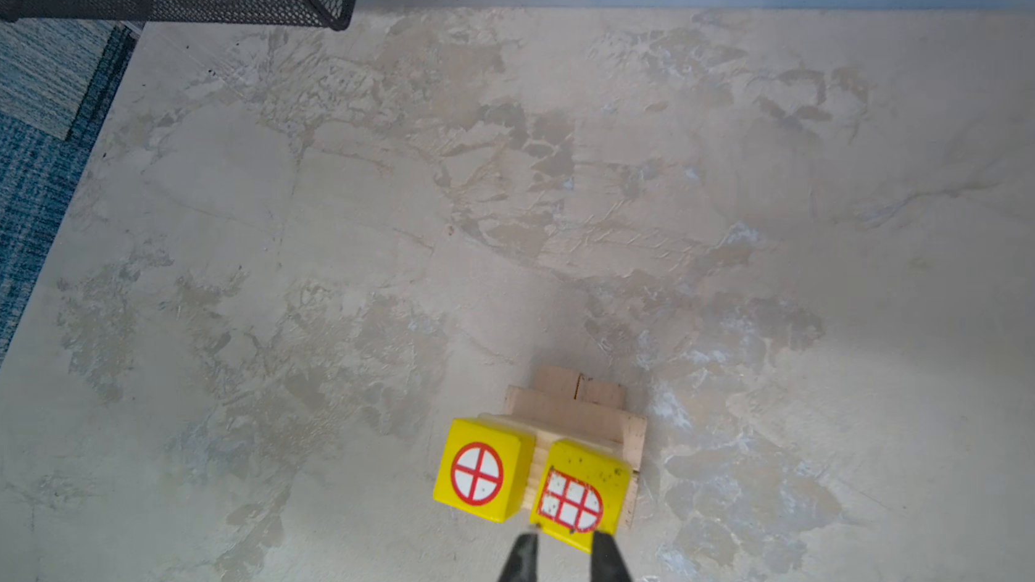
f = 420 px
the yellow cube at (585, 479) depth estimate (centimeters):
14.4
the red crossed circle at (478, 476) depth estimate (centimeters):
15.3
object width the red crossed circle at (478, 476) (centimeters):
2.0
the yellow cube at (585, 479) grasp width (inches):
1.1
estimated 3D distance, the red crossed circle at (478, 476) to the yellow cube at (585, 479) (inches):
1.6
